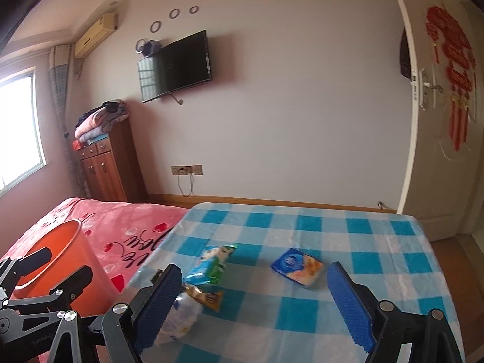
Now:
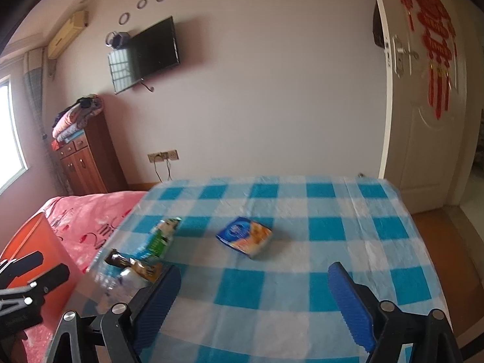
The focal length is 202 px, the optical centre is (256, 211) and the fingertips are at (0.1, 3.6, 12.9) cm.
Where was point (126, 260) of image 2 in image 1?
[180, 284]
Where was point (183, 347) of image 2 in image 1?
out of view
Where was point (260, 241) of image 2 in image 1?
[314, 273]
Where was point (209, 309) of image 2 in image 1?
[270, 334]
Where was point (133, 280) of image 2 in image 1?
[192, 306]
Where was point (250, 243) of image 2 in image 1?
[305, 275]
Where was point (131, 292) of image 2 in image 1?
[188, 317]
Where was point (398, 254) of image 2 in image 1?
[424, 285]
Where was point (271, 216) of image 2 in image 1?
[319, 249]
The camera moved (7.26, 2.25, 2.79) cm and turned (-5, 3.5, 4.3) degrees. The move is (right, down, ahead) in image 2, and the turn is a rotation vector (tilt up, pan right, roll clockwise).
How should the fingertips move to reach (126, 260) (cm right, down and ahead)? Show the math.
Match in image 1: (180, 284)
Lens distortion: too large to triangulate
Depth by eye ≈ 26.0 cm
Right of the camera ≈ -20.2 cm
Down from the camera ≈ 7.7 cm
From the fingertips = (right, down, depth) − fingertips = (-20.2, 7.7, 26.0) − (0.1, 3.6, 12.9) = (-20.3, 4.1, 13.1) cm
Would the fingertips close on that exact spot? no
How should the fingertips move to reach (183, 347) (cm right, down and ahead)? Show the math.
Match in image 1: out of view, so can't triangulate
Depth by eye ≈ 17.8 cm
Right of the camera ≈ -8.3 cm
Down from the camera ≈ 15.4 cm
From the fingertips = (right, down, depth) − fingertips = (-8.3, 15.4, 17.8) − (0.1, 3.6, 12.9) = (-8.4, 11.8, 4.9) cm
Would the fingertips close on that exact spot? no
